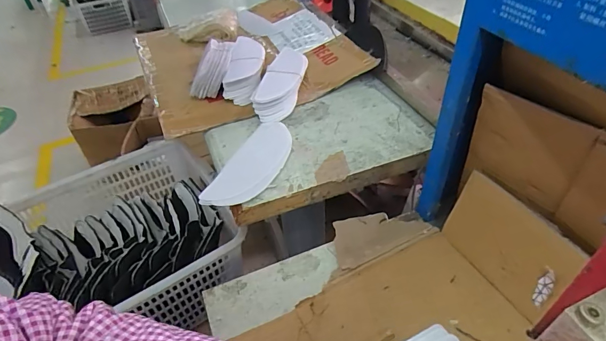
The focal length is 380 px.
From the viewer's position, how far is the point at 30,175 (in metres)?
1.996

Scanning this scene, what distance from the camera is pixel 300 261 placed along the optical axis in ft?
1.955

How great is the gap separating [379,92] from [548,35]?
505 mm

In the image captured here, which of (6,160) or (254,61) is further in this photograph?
(6,160)

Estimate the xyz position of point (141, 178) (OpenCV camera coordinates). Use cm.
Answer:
(-42.0, 2.2, 100.1)

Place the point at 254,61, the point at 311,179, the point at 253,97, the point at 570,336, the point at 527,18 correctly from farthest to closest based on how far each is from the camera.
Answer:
1. the point at 254,61
2. the point at 253,97
3. the point at 311,179
4. the point at 527,18
5. the point at 570,336

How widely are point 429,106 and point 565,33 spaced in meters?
0.433

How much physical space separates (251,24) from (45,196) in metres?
0.702

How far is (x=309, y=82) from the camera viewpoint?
87.1 centimetres

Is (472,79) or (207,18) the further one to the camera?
(207,18)

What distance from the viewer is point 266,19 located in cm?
114.5

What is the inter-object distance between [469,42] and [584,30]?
13.9cm

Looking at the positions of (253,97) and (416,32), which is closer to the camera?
(253,97)

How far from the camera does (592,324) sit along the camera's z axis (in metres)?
0.116

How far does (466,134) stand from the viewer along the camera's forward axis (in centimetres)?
52.3

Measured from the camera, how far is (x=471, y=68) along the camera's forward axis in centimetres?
45.7

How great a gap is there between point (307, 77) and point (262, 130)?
20.2cm

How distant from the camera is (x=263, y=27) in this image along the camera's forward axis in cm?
108.8

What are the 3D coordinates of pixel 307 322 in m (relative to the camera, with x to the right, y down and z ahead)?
(0.005, 0.204, 0.517)

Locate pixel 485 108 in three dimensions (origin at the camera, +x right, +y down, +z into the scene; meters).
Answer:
(0.229, -0.078, 0.484)

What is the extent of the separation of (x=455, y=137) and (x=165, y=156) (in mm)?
734

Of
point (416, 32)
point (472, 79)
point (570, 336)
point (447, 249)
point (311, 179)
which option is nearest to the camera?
point (570, 336)

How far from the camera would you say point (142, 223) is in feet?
2.891
